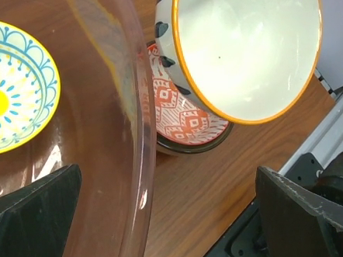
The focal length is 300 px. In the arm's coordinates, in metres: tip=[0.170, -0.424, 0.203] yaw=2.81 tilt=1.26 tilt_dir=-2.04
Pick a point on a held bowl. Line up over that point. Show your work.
Held bowl: pixel (248, 23)
Spot straight below the gripper: (148, 187)
Error right in the picture ≈ 0.059 m
Error up in the picture ≈ 0.113 m
Picture right, in the arm's axes = (cos(yaw), sin(yaw)) = (cos(2.81), sin(2.81)) = (-0.946, 0.326)
Picture up, in the arm's axes = (-sin(yaw), cos(yaw)) = (-0.326, -0.946)
Move = error right × picture right + error up × picture up = 0.059 × (-0.946, 0.326) + 0.113 × (-0.326, -0.946) = (-0.093, -0.088) m
Target = tip + move = (0.170, -0.424) + (-0.093, -0.088) = (0.077, -0.512) m
Distance to move = √((-0.093)² + (-0.088)²) = 0.128 m
Lined up to begin with (within 0.02 m)? 0.128 ≥ 0.02, so no
